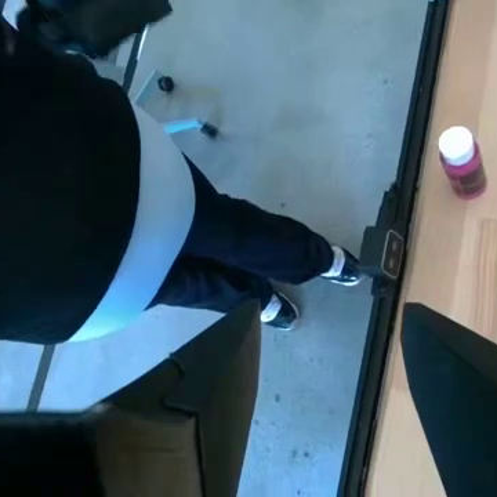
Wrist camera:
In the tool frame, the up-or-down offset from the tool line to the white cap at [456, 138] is 0.8 centimetres up.
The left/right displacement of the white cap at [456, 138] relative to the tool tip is 12.4 centimetres to the right.
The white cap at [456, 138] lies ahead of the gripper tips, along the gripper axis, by 28.4 centimetres.
